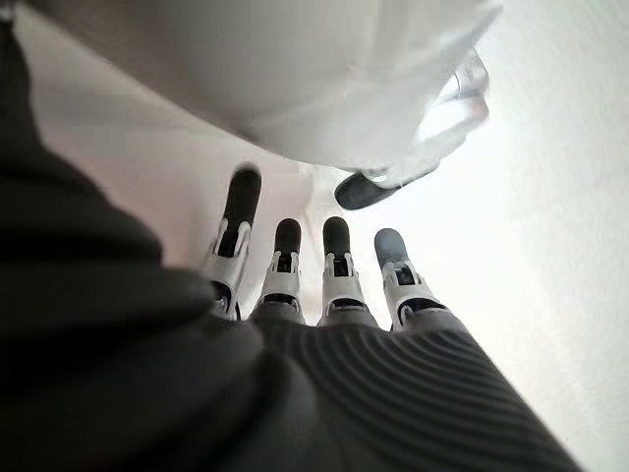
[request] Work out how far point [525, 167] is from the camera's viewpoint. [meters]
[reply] Around 0.462 meters.
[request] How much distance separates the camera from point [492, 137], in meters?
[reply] Its depth is about 0.462 meters.
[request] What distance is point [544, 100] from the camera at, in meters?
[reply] It's about 0.434 meters away.
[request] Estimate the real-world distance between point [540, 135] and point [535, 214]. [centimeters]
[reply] Somewhere around 12.4 centimeters.
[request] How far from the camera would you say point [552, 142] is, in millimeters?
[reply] It's about 445 millimeters away.
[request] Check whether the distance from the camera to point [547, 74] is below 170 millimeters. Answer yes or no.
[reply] No
